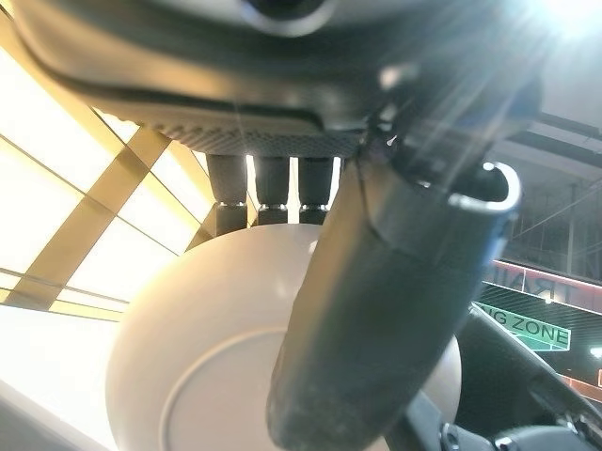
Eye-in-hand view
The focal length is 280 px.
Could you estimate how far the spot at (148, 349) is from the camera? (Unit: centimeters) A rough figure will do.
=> Depth: 10 centimeters.
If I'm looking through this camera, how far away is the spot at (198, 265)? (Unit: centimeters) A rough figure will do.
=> 11 centimeters from the camera.
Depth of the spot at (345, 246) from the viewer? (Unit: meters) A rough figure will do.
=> The camera is 0.06 meters from the spot at (345, 246).
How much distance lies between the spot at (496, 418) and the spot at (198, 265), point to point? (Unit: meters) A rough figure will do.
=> The distance is about 0.20 meters.
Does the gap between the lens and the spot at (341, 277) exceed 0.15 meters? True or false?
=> false
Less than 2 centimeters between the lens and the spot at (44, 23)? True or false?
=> false
